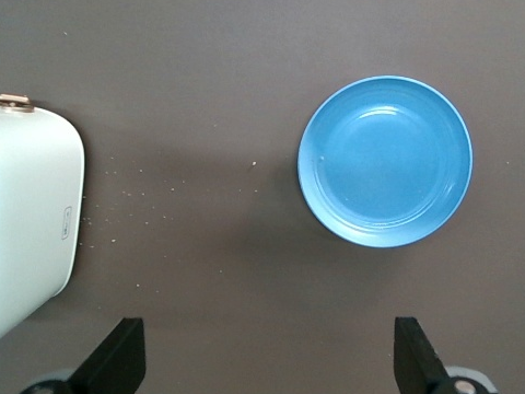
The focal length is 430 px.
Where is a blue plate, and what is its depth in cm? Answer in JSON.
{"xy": [385, 162], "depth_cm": 49.9}
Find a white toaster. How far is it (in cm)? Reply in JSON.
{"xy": [4, 226], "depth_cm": 36.2}
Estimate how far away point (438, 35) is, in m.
0.482
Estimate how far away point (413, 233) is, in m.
0.498
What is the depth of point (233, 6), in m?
0.472
